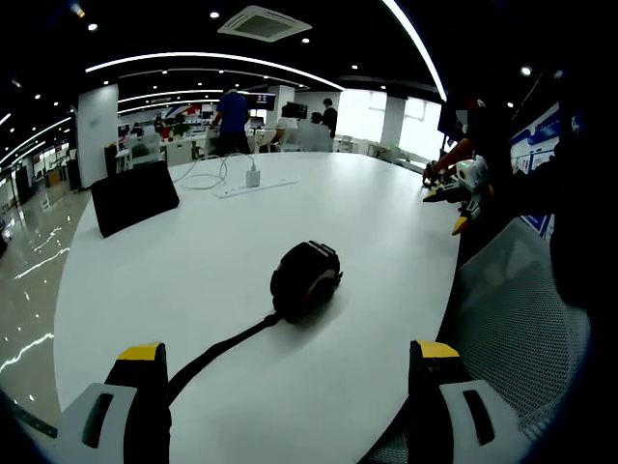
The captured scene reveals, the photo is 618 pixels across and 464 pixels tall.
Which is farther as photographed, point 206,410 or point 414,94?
point 414,94

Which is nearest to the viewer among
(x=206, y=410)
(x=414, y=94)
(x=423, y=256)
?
(x=206, y=410)

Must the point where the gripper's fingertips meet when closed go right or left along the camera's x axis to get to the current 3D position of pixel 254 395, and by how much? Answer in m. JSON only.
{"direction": "left", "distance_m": 0.045}

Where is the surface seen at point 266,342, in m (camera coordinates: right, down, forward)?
(-0.035, 0.109, 0.211)

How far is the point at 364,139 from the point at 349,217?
5.734 metres

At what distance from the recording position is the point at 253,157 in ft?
3.587

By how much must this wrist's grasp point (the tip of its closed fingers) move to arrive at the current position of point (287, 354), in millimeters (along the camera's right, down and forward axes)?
(-15, 60, 85)

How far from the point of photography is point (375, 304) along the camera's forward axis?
0.275 meters

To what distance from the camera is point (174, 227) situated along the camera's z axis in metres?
0.384

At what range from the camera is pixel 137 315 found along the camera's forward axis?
0.652 ft

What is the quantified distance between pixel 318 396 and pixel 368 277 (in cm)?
20.9

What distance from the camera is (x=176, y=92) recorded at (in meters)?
4.046

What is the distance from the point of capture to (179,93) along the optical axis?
168.86 inches

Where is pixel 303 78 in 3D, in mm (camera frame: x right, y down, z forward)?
(164, -4894, 4600)

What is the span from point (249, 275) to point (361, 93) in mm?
6525

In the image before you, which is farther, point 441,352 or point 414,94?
point 414,94

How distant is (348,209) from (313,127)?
1.533 metres

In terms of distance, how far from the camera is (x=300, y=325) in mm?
236

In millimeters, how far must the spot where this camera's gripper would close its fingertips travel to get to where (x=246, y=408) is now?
111

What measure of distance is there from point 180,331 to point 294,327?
0.140 metres

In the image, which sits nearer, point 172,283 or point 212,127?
point 172,283

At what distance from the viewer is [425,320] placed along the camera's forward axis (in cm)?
24.9

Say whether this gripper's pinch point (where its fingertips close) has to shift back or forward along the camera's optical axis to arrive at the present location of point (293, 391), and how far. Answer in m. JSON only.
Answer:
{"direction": "forward", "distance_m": 0.050}

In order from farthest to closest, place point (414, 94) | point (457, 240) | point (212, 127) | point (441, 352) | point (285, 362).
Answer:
point (414, 94) → point (212, 127) → point (457, 240) → point (285, 362) → point (441, 352)

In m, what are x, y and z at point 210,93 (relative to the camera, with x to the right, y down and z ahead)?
(-2.916, -5.022, 4.972)

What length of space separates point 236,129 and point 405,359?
3.232m

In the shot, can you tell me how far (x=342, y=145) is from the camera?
4978mm
